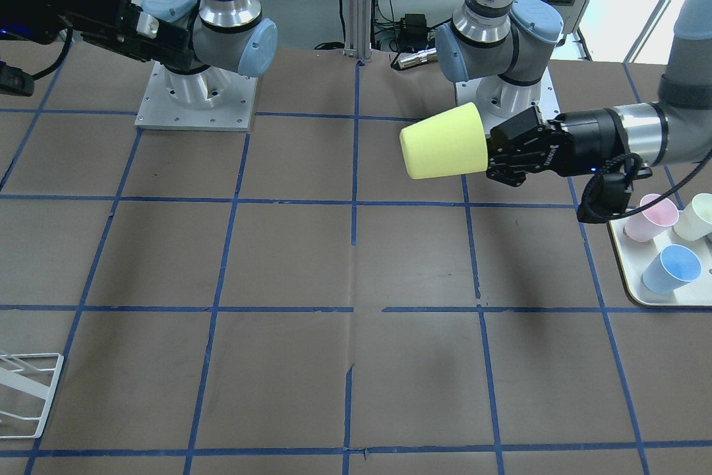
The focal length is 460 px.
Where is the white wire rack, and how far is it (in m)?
(9, 396), 0.744 m
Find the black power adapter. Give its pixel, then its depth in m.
(414, 26), 2.286 m
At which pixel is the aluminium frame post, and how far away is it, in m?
(358, 13), 1.092 m
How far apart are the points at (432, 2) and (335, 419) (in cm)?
226.7
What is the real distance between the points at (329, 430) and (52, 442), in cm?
43.0
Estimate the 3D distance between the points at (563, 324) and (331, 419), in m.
0.454
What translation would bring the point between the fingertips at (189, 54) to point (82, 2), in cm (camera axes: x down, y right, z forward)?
-0.2, -4.3, -9.4
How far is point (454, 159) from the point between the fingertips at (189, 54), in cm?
28.7
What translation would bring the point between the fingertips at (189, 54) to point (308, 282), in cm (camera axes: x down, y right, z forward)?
26.2, 4.5, 41.7
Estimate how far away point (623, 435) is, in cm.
76.5
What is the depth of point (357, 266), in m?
0.898
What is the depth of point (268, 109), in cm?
109.2
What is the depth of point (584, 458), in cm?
74.3
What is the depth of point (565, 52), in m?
2.265
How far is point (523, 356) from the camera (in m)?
0.827
